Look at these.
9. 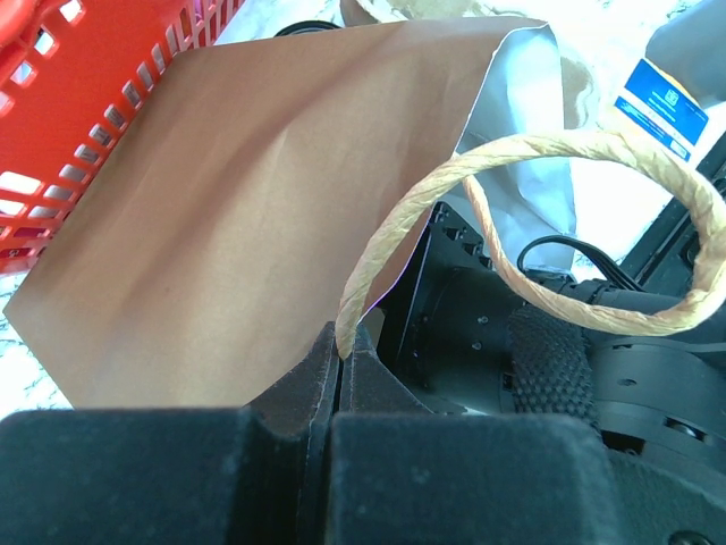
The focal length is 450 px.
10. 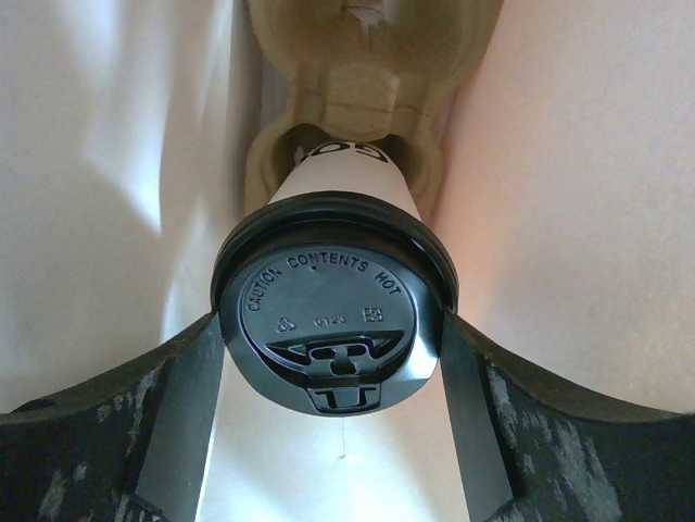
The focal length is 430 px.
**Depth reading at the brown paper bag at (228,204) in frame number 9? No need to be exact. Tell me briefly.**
It's about 20 cm away.

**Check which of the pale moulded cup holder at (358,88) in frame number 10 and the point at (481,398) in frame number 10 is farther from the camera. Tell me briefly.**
Probably the pale moulded cup holder at (358,88) in frame number 10.

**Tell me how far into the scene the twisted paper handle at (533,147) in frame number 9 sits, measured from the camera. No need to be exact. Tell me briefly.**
Looks like 9 cm.

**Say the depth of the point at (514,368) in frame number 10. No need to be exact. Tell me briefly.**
9 cm from the camera.

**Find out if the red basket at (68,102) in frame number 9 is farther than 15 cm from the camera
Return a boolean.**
True

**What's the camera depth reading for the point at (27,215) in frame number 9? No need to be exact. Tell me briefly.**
25 cm.

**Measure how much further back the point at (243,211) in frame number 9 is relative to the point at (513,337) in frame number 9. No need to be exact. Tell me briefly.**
Around 5 cm, I think.

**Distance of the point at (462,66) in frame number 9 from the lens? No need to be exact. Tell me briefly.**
Estimated at 15 cm.

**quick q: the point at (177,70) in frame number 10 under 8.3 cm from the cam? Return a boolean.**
False

